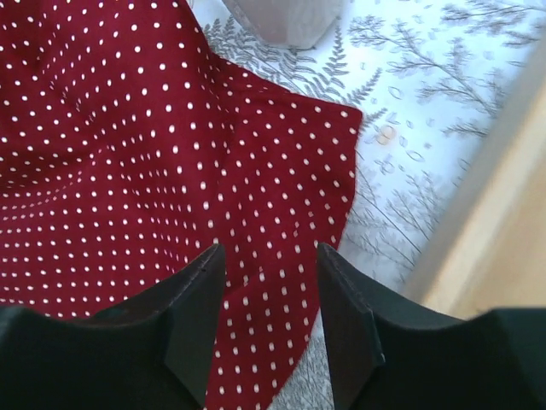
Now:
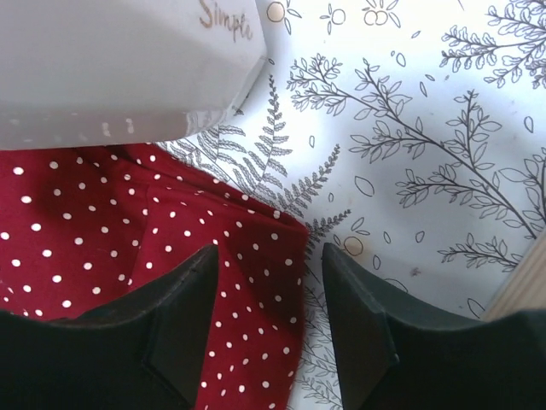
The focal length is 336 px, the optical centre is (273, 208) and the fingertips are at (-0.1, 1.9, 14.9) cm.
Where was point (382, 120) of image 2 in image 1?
[407, 53]
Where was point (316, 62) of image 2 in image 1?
[367, 19]
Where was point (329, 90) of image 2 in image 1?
[375, 36]
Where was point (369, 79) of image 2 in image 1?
[400, 30]
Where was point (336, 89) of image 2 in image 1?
[379, 35]
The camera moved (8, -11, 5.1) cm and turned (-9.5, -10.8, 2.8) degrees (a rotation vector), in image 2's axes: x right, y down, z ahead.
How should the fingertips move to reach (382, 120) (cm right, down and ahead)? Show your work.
In image 1: (407, 53)
Lens distortion: small
Corrected for the turn = (407, 53) rotated by (9.5, 10.8, -2.8) degrees = (496, -53)
Disparity in y = -53 - 120 = -173 px
Pixels from centre = -53 - 208 = -261 px
Depth = (focal length · move down - pixels from centre · move ahead) / disparity = (336 · (-11) - (-261) · 5.1) / (-173) = (-3696 - (-1331.1)) / (-173) = -2364.9 / (-173) = 13.7 cm
Right of the camera = (x - centre x) · depth / focal length = (382 - 273) · 13.7 / 336 = 4.4 cm
Down from the camera = (y - centre y) · depth / focal length = (120 - 208) · 13.7 / 336 = -3.6 cm
Offset = (right, down, depth) - fingertips = (4.4, -3.6, 13.7) - (-0.1, 1.9, 14.9) = (4.5, -5.5, -1.2) cm
Would closing now pinch that exact spot? no
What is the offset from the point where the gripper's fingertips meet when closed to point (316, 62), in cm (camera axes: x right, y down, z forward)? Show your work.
In image 1: (367, 19)
Lens distortion: small
Corrected for the turn = (367, 19) rotated by (9.5, 10.8, -2.8) degrees = (444, -90)
Disparity in y = -90 - 62 = -152 px
Pixels from centre = -90 - 208 = -298 px
Depth = (focal length · move down - pixels from centre · move ahead) / disparity = (336 · (-11) - (-298) · 5.1) / (-152) = (-3696 - (-1519.8)) / (-152) = -2176.2 / (-152) = 14.3 cm
Right of the camera = (x - centre x) · depth / focal length = (316 - 273) · 14.3 / 336 = 1.8 cm
Down from the camera = (y - centre y) · depth / focal length = (62 - 208) · 14.3 / 336 = -6.2 cm
Offset = (right, down, depth) - fingertips = (1.8, -6.2, 14.3) - (-0.1, 1.9, 14.9) = (1.9, -8.1, -0.6) cm
Would closing now pinch that exact spot? no
